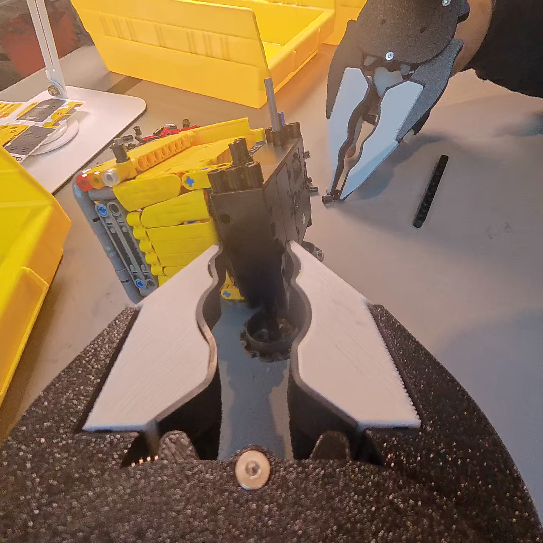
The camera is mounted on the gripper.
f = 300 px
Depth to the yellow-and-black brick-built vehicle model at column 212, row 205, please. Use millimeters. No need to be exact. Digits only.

128

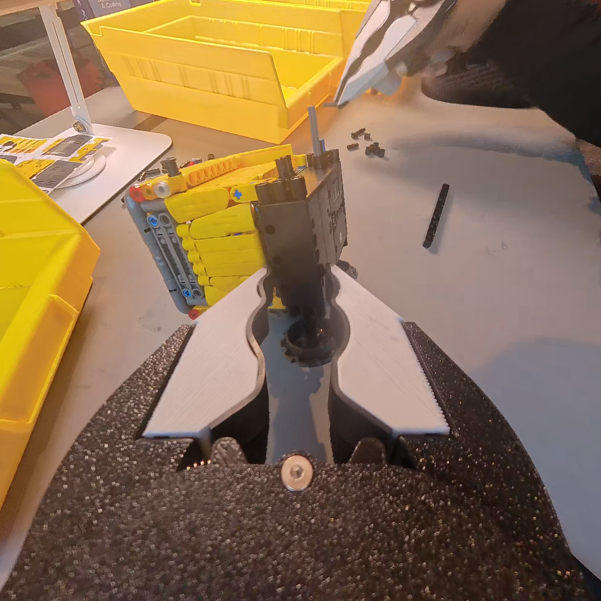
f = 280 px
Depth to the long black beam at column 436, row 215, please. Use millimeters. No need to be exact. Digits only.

283

